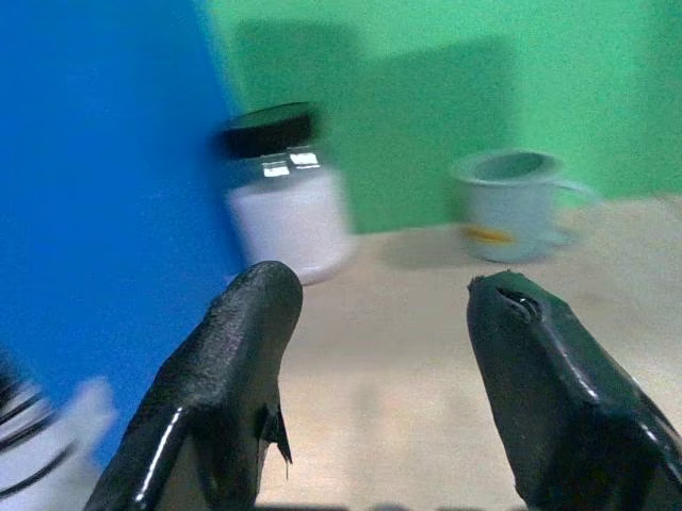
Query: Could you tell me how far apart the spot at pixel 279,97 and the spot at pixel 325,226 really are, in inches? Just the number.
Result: 5.9
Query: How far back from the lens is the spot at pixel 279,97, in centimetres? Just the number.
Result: 44.9
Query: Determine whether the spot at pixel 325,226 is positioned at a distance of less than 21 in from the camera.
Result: Yes
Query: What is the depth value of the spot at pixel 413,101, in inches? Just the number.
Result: 16.9
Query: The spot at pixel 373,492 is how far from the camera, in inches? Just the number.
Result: 9.1
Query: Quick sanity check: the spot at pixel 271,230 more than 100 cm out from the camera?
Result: No
